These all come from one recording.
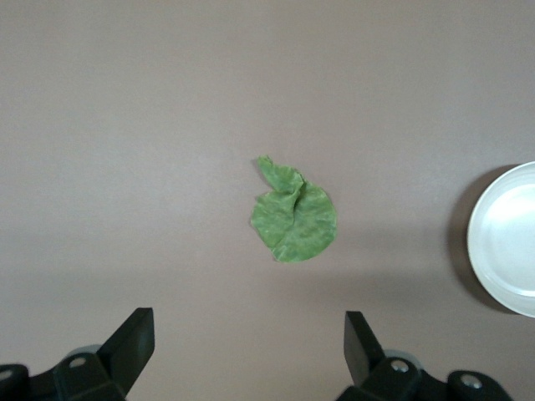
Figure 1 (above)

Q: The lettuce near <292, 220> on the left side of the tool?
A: nope
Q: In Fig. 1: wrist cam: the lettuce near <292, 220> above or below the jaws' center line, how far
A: 1.7 centimetres up
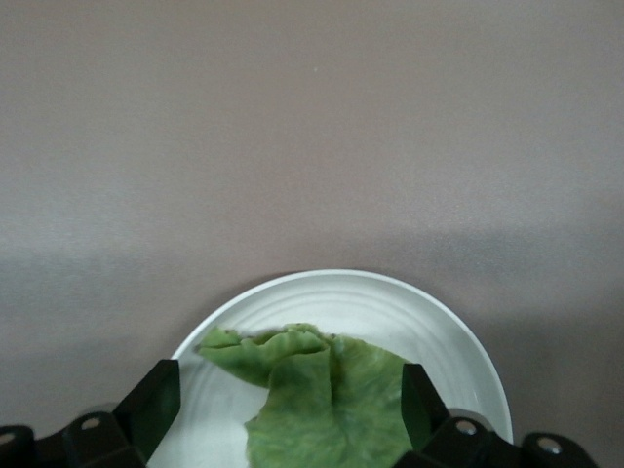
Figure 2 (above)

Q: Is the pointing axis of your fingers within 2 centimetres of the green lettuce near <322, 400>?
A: nope
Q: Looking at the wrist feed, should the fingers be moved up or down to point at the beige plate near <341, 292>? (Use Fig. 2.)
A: up
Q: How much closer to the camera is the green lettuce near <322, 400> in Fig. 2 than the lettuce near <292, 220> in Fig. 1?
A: 22.2 centimetres
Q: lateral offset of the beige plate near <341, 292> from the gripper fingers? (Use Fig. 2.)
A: 2.5 centimetres right
